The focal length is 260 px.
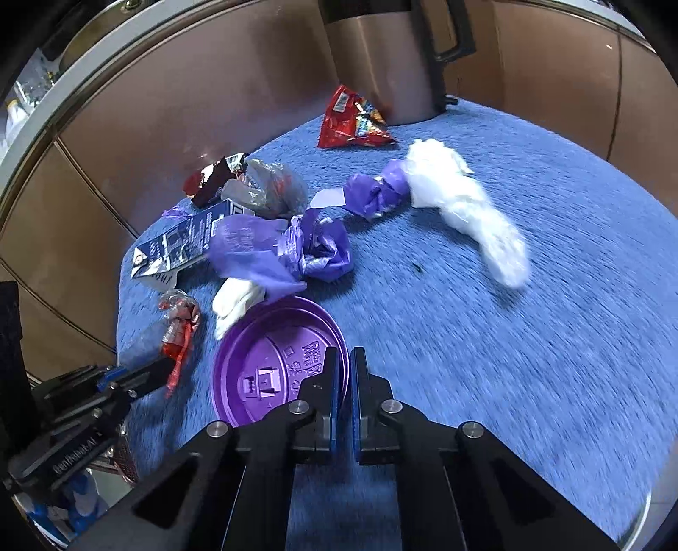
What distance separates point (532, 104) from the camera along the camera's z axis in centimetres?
55.7

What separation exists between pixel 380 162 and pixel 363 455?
0.819ft

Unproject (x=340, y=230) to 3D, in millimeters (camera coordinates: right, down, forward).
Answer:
(-2, -35, 156)

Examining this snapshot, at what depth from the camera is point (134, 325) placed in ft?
0.706

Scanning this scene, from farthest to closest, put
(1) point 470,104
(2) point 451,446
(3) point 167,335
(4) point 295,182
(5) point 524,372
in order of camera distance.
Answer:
(1) point 470,104, (4) point 295,182, (3) point 167,335, (5) point 524,372, (2) point 451,446

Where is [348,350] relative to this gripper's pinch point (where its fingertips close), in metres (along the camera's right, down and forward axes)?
(0.002, -0.002, 0.012)

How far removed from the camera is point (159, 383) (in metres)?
0.125

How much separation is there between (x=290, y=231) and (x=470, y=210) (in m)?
0.109

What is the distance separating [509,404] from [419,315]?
0.070m

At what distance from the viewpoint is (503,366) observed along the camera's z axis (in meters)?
0.110

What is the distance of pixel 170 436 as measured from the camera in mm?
135

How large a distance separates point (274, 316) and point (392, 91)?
0.300 metres

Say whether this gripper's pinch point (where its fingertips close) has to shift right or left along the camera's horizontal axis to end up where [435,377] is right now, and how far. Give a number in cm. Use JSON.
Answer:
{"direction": "right", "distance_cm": 4.5}

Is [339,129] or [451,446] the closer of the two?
[451,446]

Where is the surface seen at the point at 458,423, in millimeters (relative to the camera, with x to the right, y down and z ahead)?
(54, 64, 103)

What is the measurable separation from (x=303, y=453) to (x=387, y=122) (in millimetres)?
357

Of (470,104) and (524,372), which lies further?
(470,104)

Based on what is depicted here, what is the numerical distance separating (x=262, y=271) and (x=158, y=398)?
147 millimetres

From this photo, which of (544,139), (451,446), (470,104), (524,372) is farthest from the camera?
(470,104)

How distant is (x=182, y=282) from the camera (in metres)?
0.225

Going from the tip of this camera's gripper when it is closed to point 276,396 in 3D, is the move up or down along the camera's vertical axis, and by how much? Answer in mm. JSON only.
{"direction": "down", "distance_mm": 24}

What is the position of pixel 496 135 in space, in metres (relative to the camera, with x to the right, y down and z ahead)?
(0.177, -0.177, 0.227)

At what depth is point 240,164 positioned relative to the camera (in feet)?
1.036

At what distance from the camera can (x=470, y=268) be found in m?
0.148

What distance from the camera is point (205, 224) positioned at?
6.83 inches

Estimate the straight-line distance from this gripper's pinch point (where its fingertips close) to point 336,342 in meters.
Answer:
0.012
